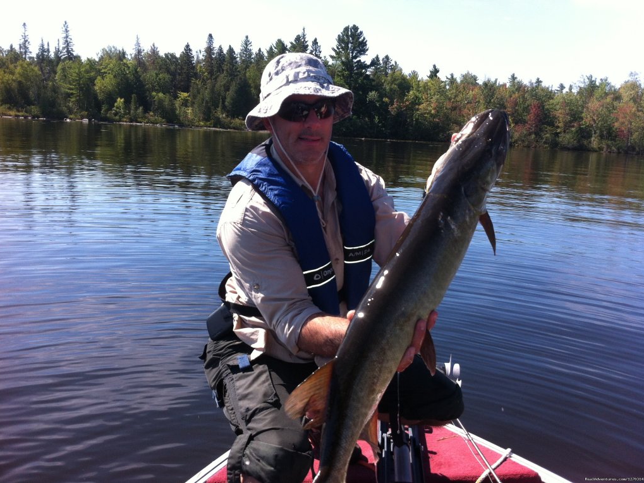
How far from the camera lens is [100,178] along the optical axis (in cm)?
2071

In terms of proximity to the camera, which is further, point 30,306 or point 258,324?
point 30,306

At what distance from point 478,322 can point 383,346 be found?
20.0ft

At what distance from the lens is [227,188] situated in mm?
20799

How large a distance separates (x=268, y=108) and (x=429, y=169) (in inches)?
1250

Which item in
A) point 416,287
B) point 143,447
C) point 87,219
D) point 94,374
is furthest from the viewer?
point 87,219

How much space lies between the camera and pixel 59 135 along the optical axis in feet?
153

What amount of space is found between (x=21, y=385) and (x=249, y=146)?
41155mm

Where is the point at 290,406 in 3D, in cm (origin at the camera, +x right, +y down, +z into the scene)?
(-15, 79, 262)

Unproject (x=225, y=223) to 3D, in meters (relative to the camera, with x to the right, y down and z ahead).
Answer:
(-0.61, -0.11, 3.50)

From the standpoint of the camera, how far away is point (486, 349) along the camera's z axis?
7358mm

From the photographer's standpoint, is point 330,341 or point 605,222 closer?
point 330,341

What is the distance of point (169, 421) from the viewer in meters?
5.50

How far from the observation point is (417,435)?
3.88 meters

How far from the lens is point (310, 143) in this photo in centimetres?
360

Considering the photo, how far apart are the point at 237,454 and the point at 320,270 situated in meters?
1.20

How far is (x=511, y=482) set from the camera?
387 centimetres

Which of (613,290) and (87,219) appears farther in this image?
(87,219)

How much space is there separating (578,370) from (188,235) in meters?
8.48

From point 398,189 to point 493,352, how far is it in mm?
15499

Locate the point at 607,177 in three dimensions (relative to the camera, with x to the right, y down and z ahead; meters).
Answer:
(18.67, -4.15, 35.83)

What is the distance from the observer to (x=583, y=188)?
92.4 ft

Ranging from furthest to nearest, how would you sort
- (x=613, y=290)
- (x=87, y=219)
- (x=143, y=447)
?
1. (x=87, y=219)
2. (x=613, y=290)
3. (x=143, y=447)
